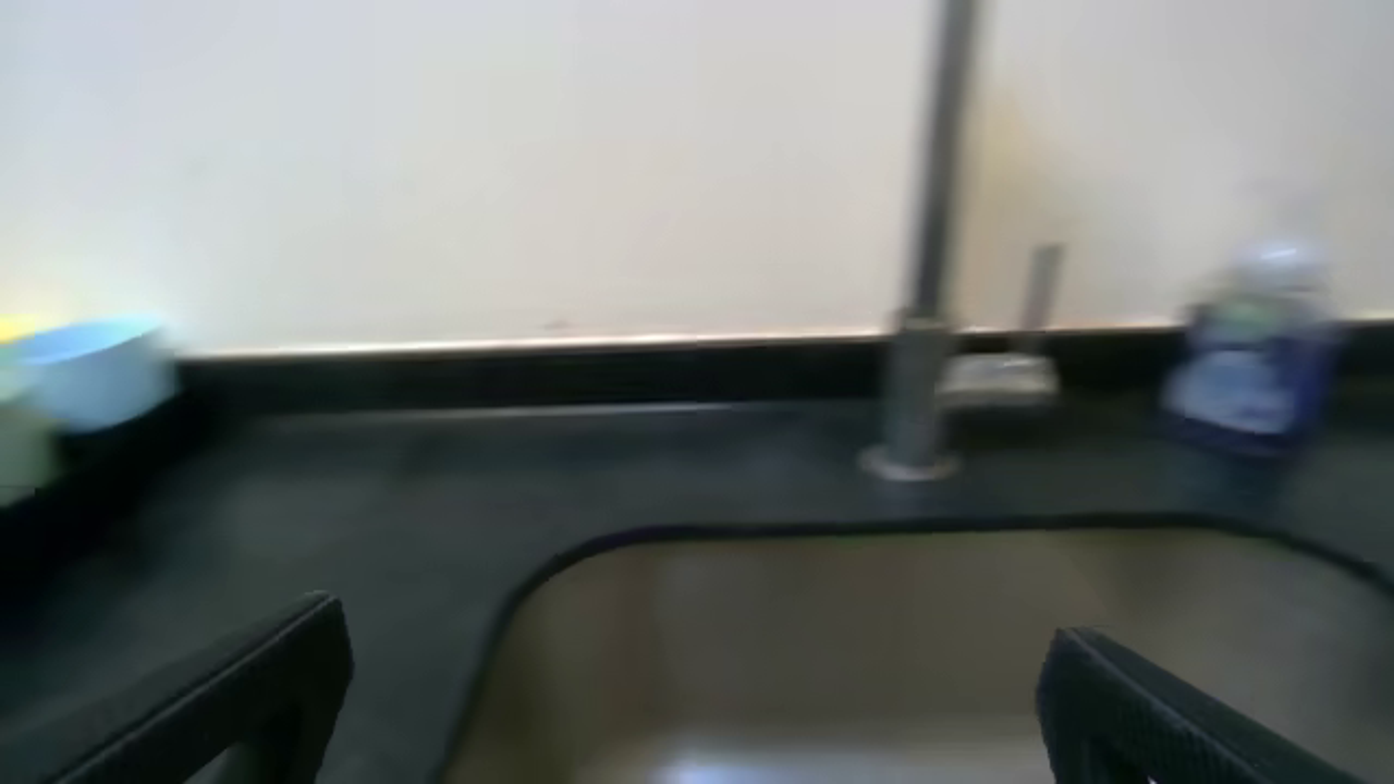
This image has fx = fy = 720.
Question: What is the real-world size of the soap bottle near <1246, 384> at its longest?
[A] 13.0cm [B] 7.2cm [C] 4.0cm [D] 23.5cm
Answer: A

